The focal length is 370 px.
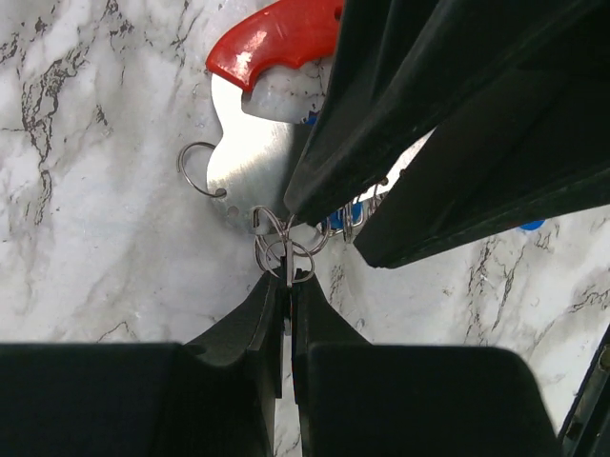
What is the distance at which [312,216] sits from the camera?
0.089 metres

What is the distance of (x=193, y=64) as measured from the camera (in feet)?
0.487

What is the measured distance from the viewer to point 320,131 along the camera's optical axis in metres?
0.091

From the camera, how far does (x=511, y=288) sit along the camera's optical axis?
199mm

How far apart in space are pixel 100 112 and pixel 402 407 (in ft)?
0.510

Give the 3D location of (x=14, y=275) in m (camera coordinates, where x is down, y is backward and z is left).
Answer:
(0.017, -0.143, 0.114)

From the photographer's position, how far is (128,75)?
0.471 feet

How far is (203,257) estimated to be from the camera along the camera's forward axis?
159 mm

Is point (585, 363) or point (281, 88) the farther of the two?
point (585, 363)

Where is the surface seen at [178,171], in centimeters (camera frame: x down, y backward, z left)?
(-2.5, -15.2, 5.3)

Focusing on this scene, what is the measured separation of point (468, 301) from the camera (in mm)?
193

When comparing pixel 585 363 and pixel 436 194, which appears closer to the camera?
pixel 436 194

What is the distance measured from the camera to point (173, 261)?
6.16 inches

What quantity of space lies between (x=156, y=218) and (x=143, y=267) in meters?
0.021

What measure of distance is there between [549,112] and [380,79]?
1.36 inches

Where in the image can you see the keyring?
[283, 252]

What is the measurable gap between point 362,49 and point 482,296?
0.509ft

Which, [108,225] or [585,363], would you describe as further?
[585,363]
